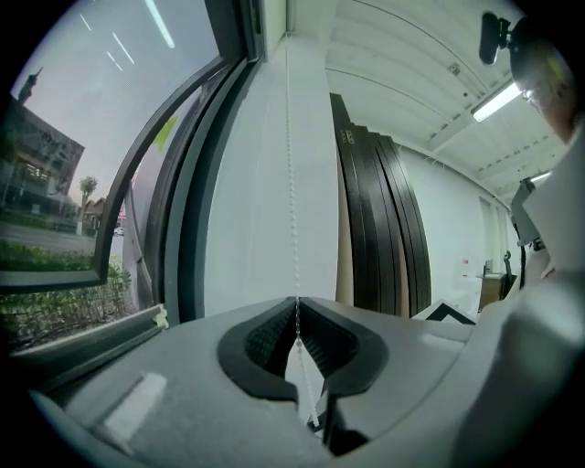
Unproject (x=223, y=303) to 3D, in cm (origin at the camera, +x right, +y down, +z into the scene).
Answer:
(-13.0, 13.2, 22.3)

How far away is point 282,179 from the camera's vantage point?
0.256m

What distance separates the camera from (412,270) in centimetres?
40.6

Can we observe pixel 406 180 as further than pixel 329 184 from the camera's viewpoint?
Yes

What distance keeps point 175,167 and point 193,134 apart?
0.074 metres

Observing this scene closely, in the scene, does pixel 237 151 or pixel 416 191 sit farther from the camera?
pixel 416 191

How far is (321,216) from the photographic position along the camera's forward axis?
250 mm

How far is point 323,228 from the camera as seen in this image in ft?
0.814

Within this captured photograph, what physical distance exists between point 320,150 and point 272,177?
0.121m

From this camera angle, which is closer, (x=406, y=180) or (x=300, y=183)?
(x=300, y=183)

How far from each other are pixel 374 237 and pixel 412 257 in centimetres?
28.6

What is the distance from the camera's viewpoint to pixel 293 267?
236 millimetres

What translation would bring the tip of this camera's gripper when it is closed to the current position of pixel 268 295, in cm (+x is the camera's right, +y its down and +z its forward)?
(-5.2, 5.8, 11.7)

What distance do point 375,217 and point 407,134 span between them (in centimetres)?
207.5

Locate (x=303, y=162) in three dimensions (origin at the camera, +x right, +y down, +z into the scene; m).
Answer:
(0.021, -0.143, 0.263)

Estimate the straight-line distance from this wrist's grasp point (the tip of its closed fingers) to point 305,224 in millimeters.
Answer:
153

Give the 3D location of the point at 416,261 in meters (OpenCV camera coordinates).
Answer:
(0.460, 0.112, 0.410)

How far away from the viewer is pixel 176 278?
0.181m

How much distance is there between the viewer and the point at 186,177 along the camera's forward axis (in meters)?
0.192

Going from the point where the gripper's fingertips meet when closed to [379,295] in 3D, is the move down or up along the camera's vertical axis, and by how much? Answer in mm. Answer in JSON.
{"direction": "down", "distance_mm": 157}

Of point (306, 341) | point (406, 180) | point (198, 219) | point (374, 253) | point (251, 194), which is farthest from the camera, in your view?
point (406, 180)

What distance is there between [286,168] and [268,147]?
67 millimetres

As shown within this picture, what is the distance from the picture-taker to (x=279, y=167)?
0.259m

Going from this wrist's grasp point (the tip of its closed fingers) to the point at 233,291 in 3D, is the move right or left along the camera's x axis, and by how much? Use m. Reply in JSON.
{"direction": "left", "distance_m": 0.117}

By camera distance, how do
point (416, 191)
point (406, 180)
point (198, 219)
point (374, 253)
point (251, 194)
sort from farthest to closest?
point (416, 191)
point (406, 180)
point (374, 253)
point (251, 194)
point (198, 219)

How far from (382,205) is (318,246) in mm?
352

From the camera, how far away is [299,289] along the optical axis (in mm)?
231
